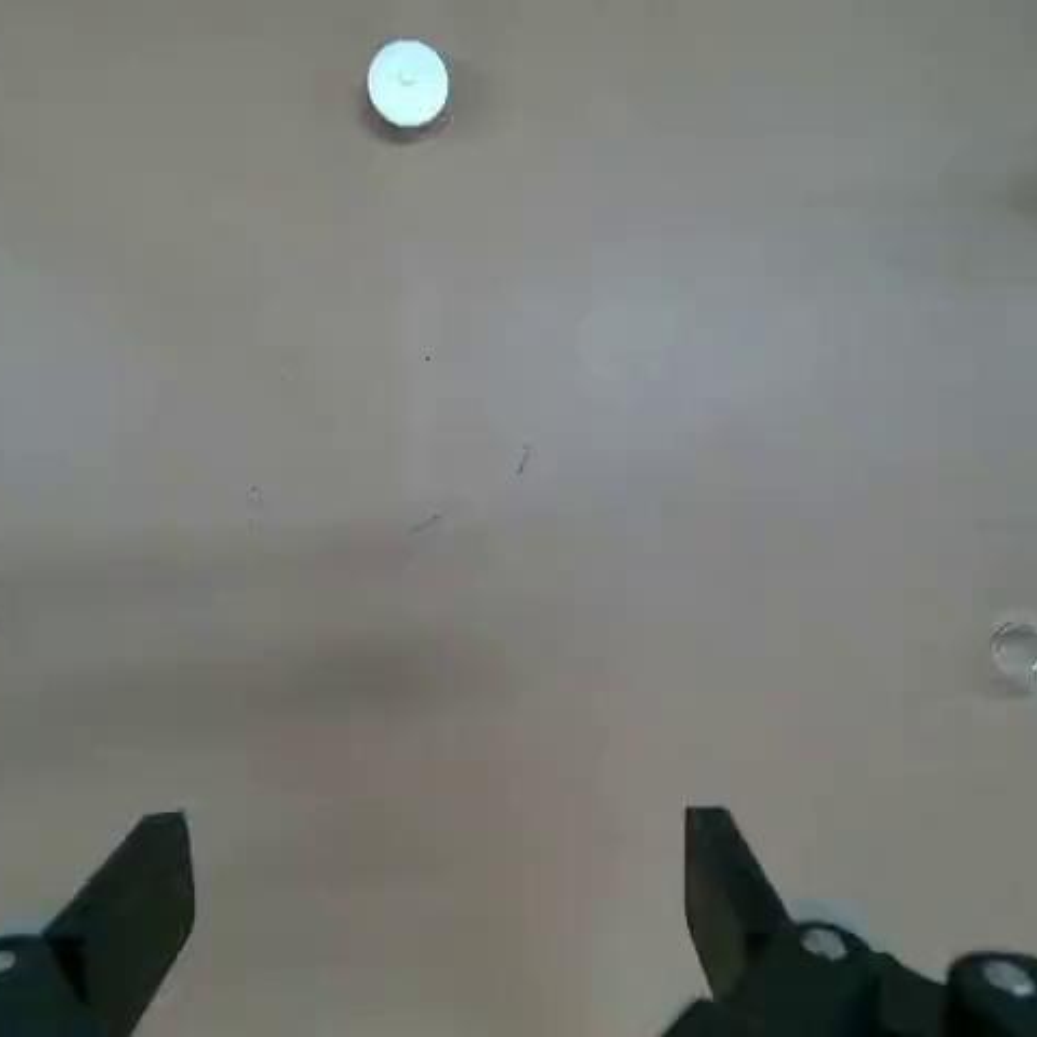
estimated width of the small white disc: 2.0 inches.
estimated depth of the small white disc: 21.0 inches.
